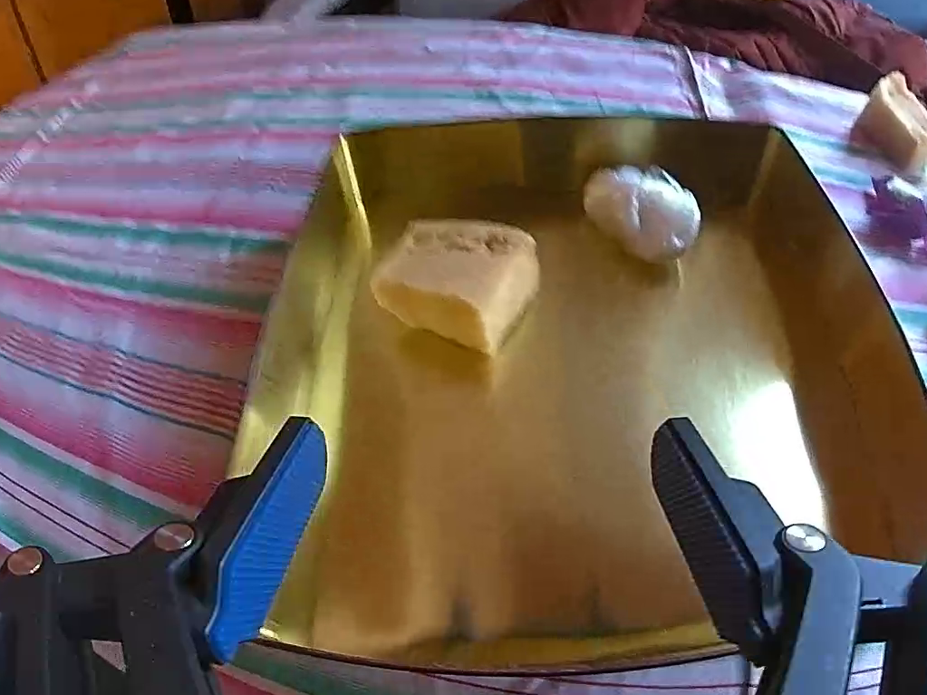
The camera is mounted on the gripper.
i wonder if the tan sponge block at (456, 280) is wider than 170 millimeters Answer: nope
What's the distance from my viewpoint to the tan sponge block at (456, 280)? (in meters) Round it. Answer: 0.26 meters
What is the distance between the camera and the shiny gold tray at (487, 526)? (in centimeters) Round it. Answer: 21 centimeters
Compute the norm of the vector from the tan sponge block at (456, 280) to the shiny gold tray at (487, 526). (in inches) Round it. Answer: 4 inches
